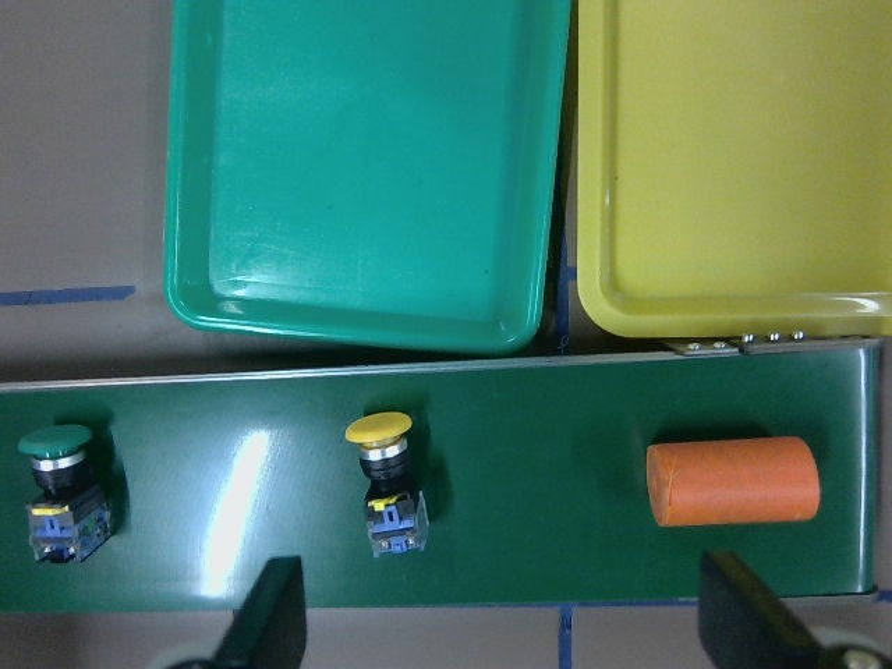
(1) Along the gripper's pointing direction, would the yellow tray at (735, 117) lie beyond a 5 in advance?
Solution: yes
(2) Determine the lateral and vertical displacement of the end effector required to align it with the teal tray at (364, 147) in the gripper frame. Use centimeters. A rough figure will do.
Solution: left: 7 cm / up: 15 cm
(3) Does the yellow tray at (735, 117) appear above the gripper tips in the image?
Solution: yes
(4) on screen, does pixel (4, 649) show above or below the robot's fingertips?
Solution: below
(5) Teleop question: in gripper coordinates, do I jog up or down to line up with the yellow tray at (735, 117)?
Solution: up
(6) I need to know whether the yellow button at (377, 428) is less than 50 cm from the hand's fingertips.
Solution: yes
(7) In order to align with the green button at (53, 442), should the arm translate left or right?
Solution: left
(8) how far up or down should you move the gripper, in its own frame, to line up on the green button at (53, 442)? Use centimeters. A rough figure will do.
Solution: down: 3 cm
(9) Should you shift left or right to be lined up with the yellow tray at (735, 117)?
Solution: right
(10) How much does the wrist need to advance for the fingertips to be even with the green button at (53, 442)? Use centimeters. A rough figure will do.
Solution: 22 cm
